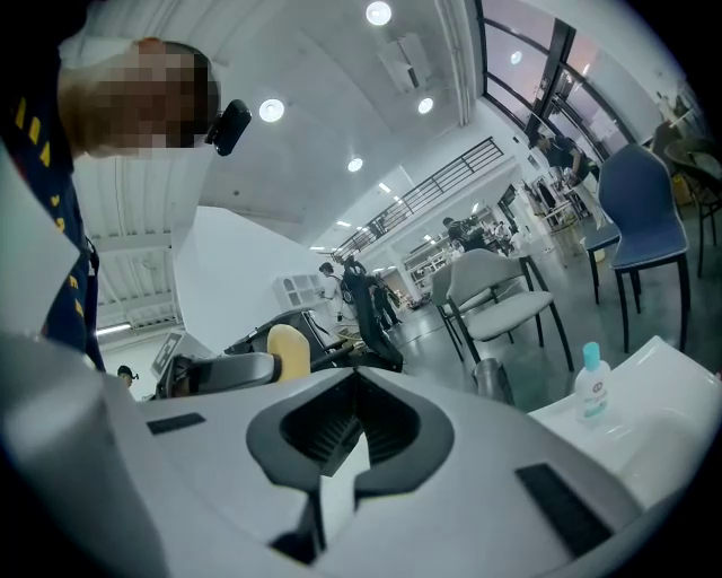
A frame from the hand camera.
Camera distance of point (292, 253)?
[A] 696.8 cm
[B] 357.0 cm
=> [B]
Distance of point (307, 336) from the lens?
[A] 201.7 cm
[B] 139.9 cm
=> [B]
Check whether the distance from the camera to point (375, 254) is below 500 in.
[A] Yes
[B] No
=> [A]
